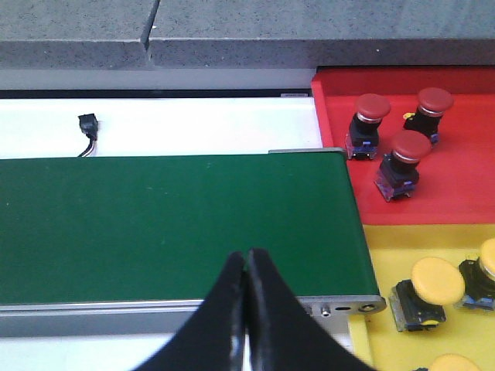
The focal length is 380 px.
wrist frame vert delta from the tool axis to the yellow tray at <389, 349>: Down 18.1 cm
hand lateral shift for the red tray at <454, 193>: Right 22.8 cm
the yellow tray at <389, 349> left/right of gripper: Right
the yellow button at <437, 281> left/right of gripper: Right
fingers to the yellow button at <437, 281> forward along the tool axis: 14.3 cm
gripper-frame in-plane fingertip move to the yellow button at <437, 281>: Right 13.9 cm, down 10.2 cm
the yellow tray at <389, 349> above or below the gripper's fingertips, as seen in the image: Below
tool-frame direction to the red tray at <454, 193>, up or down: Down
